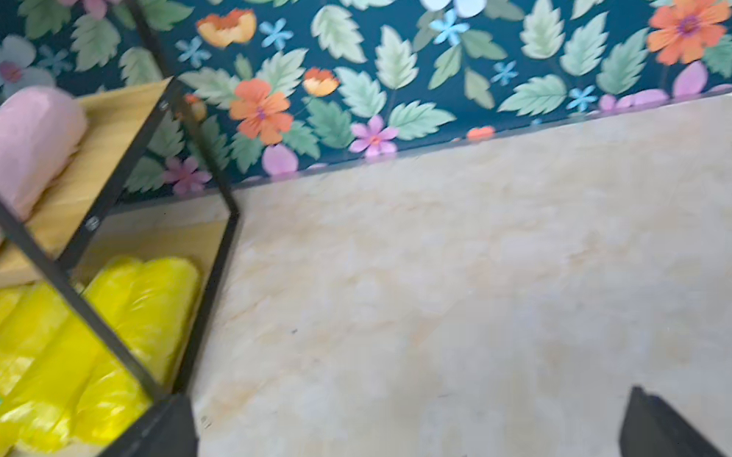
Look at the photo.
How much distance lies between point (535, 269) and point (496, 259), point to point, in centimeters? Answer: about 3.5 cm
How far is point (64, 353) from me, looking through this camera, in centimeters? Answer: about 43.6 cm
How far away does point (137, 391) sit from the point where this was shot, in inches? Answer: about 15.8 in
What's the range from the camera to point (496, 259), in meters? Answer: about 0.454 m
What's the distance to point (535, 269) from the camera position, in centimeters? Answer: about 43.8 cm
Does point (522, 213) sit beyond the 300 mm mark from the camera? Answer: yes
